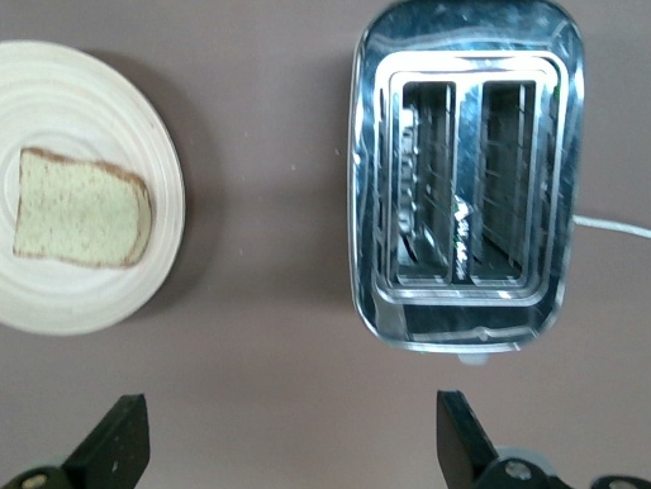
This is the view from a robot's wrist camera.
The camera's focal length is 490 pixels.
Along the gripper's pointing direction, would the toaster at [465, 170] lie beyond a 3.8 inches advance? Yes
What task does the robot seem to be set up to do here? It seems to be getting ready to put the slice of bread into the toaster.
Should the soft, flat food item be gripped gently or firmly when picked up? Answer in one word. Gently
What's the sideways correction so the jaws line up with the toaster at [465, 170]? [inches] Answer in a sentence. The arm's lateral step to align the jaws with the toaster at [465, 170] is 4.2 inches to the right.
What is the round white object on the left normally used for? It is a plate, normally used for holding or serving food.
